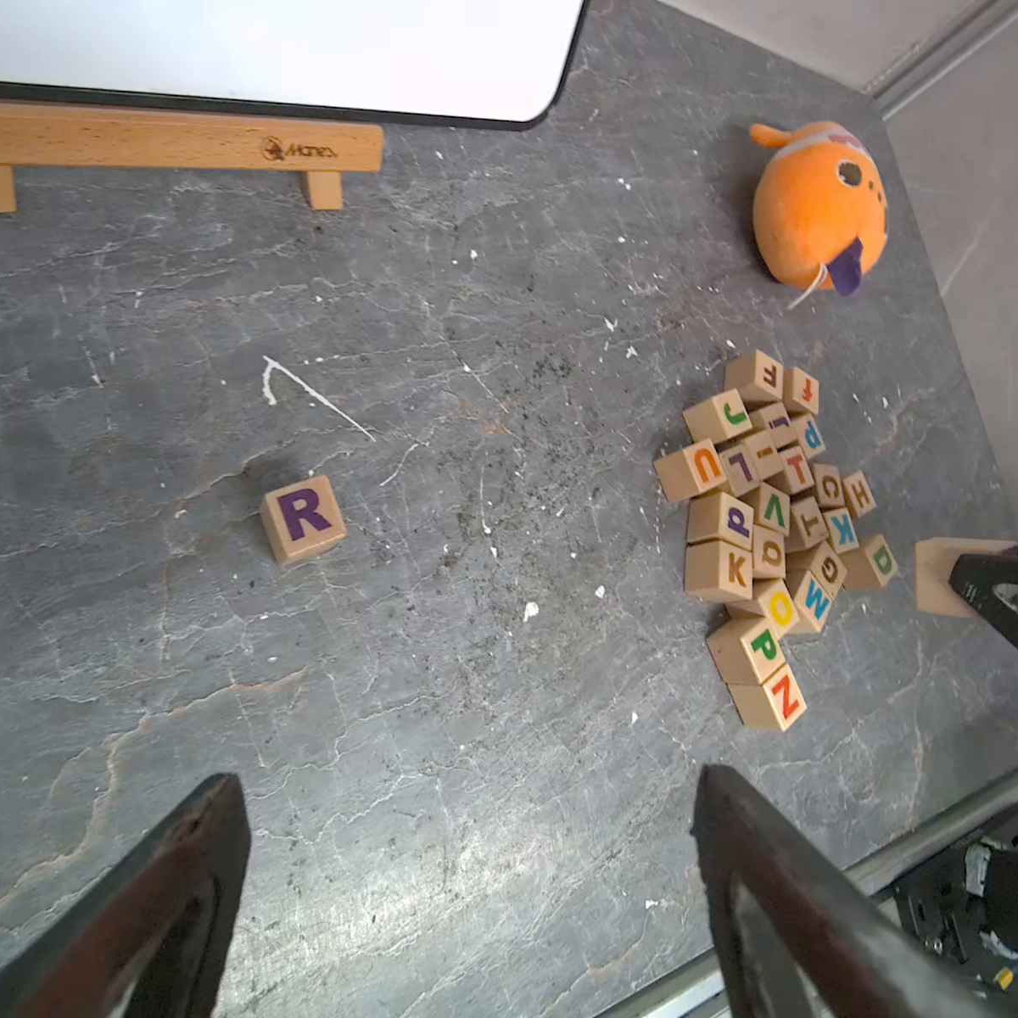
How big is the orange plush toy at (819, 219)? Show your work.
Physical size: about 12.7 cm
Opposite edges: (816, 122), (822, 288)
Apparent size = sqrt((822 - 816)^2 + (288 - 122)^2) = 166 px
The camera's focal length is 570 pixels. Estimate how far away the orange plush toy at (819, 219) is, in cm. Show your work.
Distance from the camera = focal length * physical size / apparent size = 570 * 12.7 / 166 = 43.6 cm
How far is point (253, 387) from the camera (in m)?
0.291
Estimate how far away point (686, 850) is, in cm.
33.7
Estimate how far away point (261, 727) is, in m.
0.258
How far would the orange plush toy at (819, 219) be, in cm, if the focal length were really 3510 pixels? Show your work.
Distance from the camera = focal length * physical size / apparent size = 3510 * 12.7 / 166 = 268.5 cm
